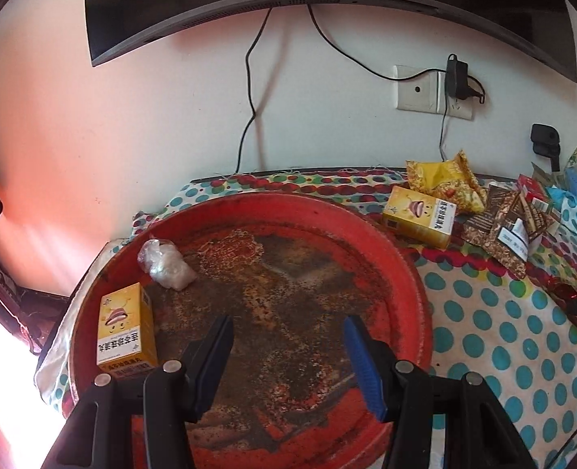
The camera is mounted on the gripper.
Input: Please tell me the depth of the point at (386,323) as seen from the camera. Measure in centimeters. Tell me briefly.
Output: The estimated depth of the point at (386,323) from the camera is 19.2 centimeters.
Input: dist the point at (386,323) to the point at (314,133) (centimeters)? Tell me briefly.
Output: The Euclidean distance from the point at (386,323) to the point at (314,133) measures 35.7 centimeters.
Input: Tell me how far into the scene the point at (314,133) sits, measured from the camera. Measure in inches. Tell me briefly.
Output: The camera sees the point at (314,133) at a depth of 17.0 inches.
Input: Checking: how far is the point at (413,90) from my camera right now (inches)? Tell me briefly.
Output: The point at (413,90) lies at roughly 13.8 inches from the camera.
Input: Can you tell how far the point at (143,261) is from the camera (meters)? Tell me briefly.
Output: The camera is separated from the point at (143,261) by 0.247 meters.
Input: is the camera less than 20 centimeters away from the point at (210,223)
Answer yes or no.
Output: no
